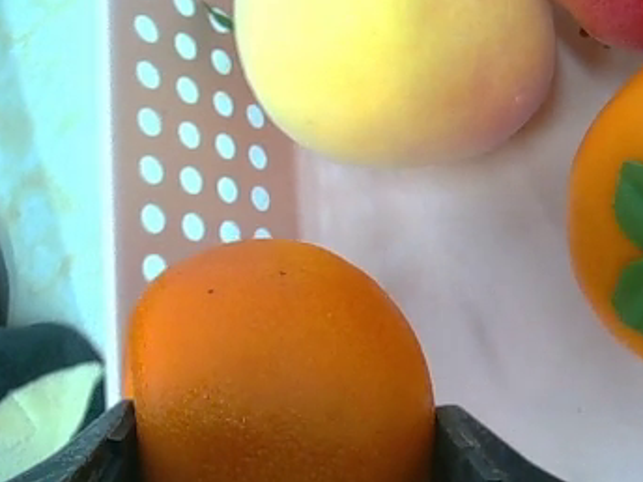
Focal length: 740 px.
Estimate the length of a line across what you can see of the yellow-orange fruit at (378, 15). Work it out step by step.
Physical span: about 8.2 cm
Edge pixels: (234, 15), (550, 15)
Span in pixels = 550 - 234 = 316 px
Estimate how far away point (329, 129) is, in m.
0.19
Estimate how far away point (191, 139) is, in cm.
23.1
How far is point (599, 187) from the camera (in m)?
0.15
